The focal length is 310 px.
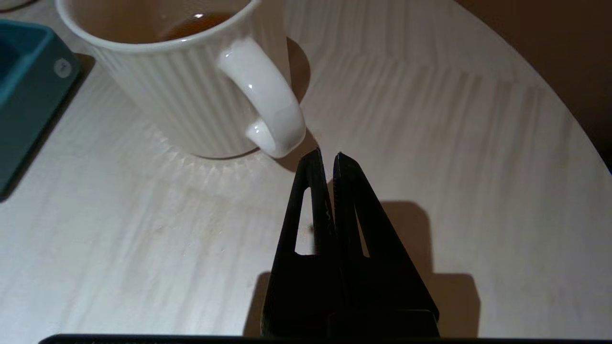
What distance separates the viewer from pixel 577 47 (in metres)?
0.339

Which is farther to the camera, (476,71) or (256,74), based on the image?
(476,71)

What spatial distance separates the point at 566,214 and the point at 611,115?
37.5 centimetres

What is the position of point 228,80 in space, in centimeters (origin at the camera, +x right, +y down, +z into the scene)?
(-3.2, -4.0, 13.0)

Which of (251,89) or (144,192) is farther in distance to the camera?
(144,192)

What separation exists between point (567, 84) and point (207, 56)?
1.519 ft

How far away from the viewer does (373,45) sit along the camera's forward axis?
22.7 centimetres

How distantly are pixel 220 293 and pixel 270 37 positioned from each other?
0.417ft

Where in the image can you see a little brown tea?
[191,21]

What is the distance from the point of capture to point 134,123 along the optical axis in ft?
0.663

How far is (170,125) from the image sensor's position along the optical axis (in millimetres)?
155

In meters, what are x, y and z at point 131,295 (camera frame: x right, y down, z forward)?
(-0.091, 0.063, 0.160)

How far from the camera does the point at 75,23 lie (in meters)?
0.114

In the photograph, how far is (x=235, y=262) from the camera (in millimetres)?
166

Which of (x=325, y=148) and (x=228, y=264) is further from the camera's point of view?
(x=325, y=148)

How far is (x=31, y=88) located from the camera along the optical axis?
19.2 cm

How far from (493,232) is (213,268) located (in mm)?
154

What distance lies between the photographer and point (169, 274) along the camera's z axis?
0.164 meters
